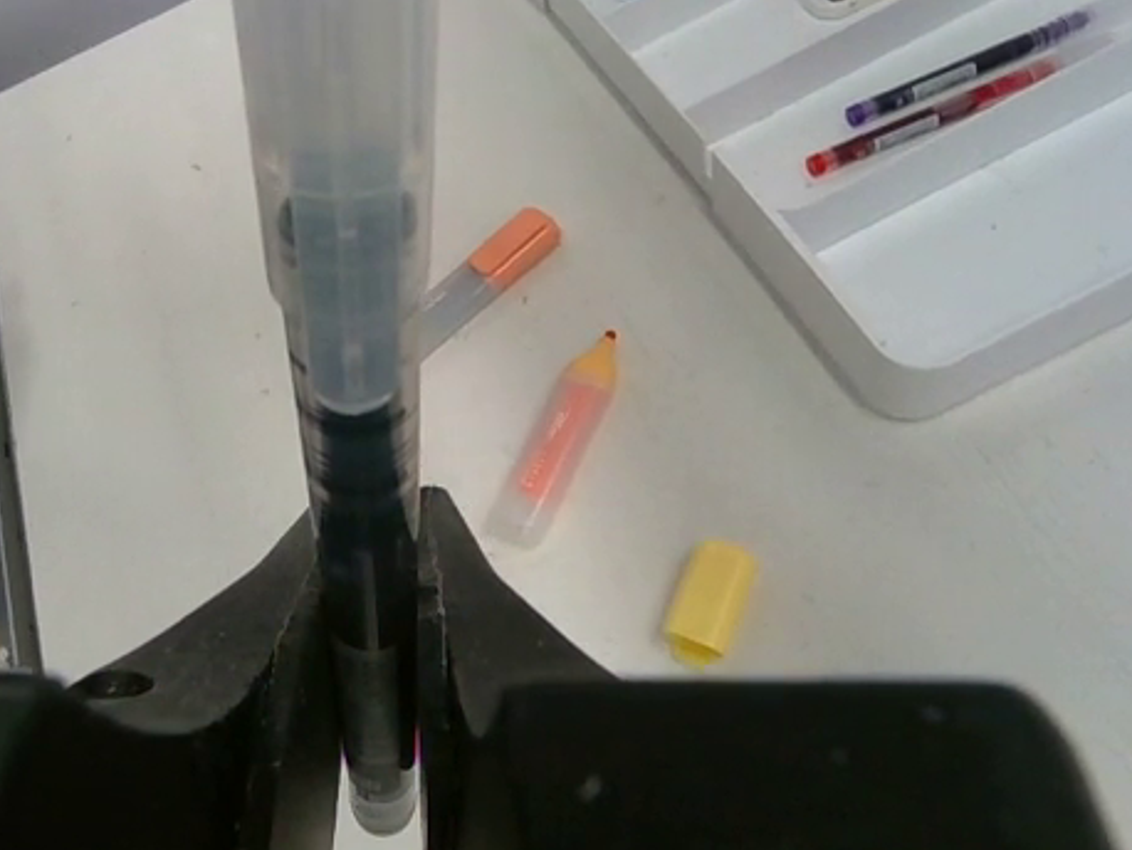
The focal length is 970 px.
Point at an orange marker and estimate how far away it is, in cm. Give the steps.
Pixel: (540, 480)
Edge pixels: (509, 540), (615, 333)
Size in pixels = sqrt((615 - 509)^2 + (540 - 333)^2) = 233 px
True size: about 10.3 cm
Distance = focal length * true size / size in pixels = 970 * 10.3 / 233 = 42.9 cm
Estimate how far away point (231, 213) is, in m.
0.533
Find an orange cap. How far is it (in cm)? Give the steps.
Pixel: (530, 238)
Edge pixels: (485, 275), (550, 218)
Size in pixels = sqrt((550 - 485)^2 + (275 - 218)^2) = 86 px
True size: about 4.1 cm
Distance = focal length * true size / size in pixels = 970 * 4.1 / 86 = 46.2 cm
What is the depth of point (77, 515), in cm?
46.3
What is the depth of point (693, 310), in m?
0.427
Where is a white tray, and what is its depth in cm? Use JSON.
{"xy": [979, 250], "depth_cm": 40.2}
